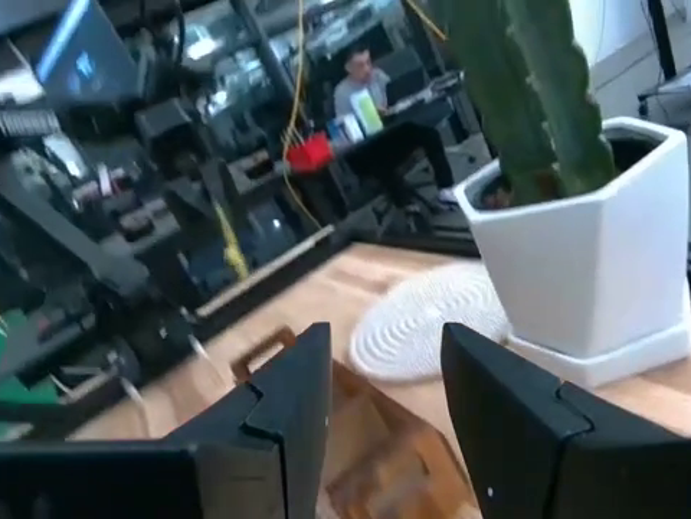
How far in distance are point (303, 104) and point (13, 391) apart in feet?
10.643

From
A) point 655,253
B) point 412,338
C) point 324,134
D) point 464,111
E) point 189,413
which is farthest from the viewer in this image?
point 464,111

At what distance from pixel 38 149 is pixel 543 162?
0.588 metres

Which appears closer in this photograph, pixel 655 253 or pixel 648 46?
pixel 655 253

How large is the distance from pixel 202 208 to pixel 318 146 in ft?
7.122

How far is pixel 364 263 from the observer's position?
2.336ft

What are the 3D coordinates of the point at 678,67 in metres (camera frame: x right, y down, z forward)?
(2.572, -1.484, 3.532)

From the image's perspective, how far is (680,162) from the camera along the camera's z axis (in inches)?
10.44

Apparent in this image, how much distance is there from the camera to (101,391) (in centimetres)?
68.1

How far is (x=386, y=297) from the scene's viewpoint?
56.0cm

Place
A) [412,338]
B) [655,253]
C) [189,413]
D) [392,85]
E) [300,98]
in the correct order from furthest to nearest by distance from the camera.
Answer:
[300,98] → [392,85] → [189,413] → [412,338] → [655,253]

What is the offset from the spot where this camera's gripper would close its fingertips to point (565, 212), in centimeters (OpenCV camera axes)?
(10.9, -4.5, 14.6)

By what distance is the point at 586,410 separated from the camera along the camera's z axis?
0.064m

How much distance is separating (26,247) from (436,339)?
0.570 metres

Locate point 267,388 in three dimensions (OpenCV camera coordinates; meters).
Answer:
(-0.012, 0.020, 0.071)

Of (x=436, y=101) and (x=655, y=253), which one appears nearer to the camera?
(x=655, y=253)

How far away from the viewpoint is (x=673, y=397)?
27.7 cm

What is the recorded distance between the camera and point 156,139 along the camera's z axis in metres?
0.465

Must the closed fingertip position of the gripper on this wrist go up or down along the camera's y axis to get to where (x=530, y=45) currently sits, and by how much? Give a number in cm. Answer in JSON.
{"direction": "up", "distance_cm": 13.9}

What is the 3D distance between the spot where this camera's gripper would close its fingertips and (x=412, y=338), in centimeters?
35.3

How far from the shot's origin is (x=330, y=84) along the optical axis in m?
3.855

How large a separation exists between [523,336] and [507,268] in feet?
0.248

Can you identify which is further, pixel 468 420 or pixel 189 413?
pixel 189 413

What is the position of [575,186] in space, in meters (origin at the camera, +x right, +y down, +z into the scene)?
(0.144, -0.046, 0.289)

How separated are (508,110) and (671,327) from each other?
17.4 centimetres

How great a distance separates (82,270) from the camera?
2.113 feet

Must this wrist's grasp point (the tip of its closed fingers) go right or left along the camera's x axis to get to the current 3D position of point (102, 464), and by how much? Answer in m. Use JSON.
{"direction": "left", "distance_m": 0.030}
